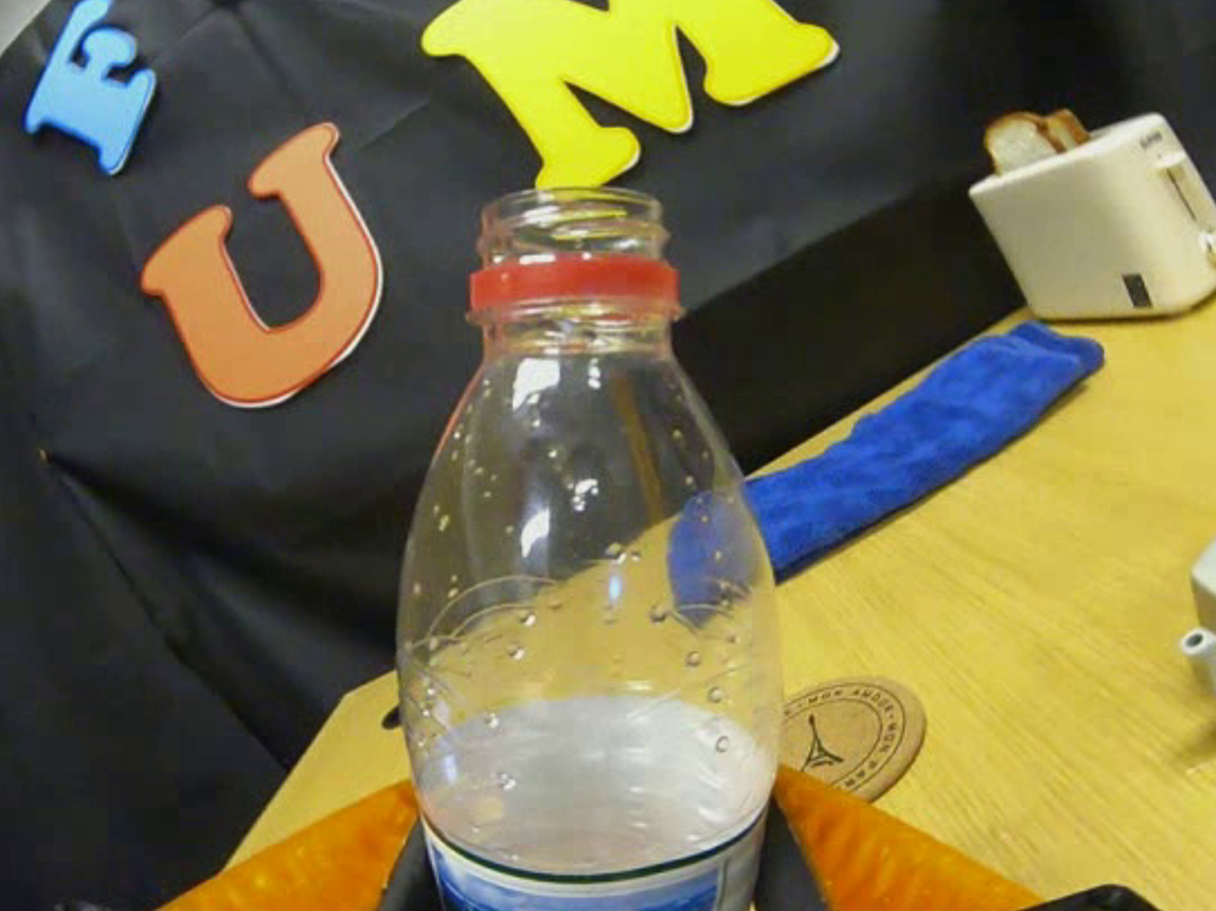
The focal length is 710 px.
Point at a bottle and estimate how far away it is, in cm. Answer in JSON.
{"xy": [594, 688], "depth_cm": 8.6}
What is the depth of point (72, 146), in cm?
66.7
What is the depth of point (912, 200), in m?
0.564
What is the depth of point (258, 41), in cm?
61.5
